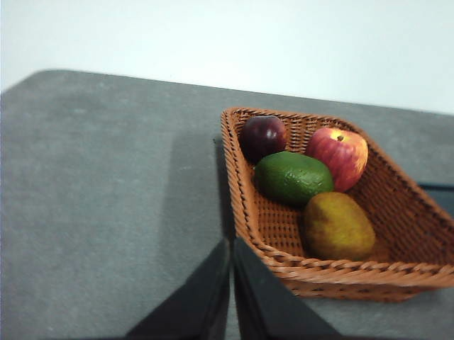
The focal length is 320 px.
The wicker basket at pixel (421,269) sits, compared with the red-and-yellow apple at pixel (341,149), to the right in the photo.
Carrying the wicker basket at pixel (421,269) to the dark red fruit at pixel (264,134) means a horizontal move to the left in the frame.
Since the wicker basket at pixel (421,269) won't move, the green fruit at pixel (289,177) must go to the right in the image to meet it.
toward the wicker basket at pixel (421,269), the camera-relative depth direction for the dark red fruit at pixel (264,134): closer
